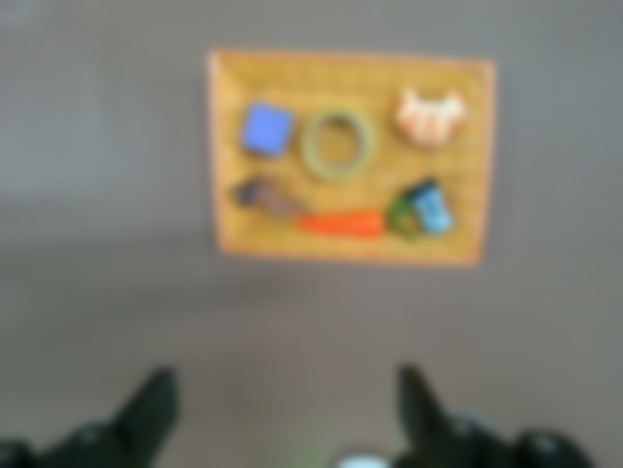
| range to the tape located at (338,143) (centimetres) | 59.5 |
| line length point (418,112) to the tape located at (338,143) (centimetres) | 12.8 |
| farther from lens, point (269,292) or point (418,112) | point (269,292) |
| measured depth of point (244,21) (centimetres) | 56.9 |
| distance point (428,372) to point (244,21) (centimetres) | 64.7 |
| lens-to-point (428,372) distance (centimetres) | 65.4 |
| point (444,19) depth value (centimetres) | 56.1 |
